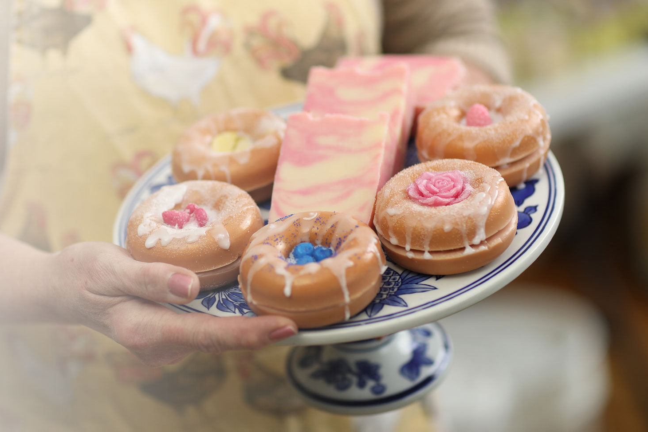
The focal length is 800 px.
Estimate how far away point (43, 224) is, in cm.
58.6
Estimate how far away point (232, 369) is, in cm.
60.6
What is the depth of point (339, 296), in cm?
40.2
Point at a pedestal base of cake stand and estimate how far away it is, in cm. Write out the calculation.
Position in the image: (371, 371)
Opposite edges: (292, 383), (449, 358)
Apparent size = √((449 − 292)² + (383 − 358)²) = 159 px
True size ≈ 10.7 cm
Distance = focal length × true size / apparent size = 800 × 10.7 / 159 = 53.8 cm
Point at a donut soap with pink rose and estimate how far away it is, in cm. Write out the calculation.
Position in the image: (445, 216)
Opposite edges: (375, 223), (515, 210)
Apparent size = √((515 − 375)² + (223 − 210)²) = 141 px
True size ≈ 7.7 cm
Distance = focal length × true size / apparent size = 800 × 7.7 / 141 = 43.7 cm
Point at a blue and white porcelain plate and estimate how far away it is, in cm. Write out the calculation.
Position in the image: (400, 281)
Opposite edges: (116, 243), (543, 249)
Apparent size = √((543 − 116)² + (249 − 243)²) = 427 px
True size ≈ 22.8 cm
Distance = focal length × true size / apparent size = 800 × 22.8 / 427 = 42.7 cm
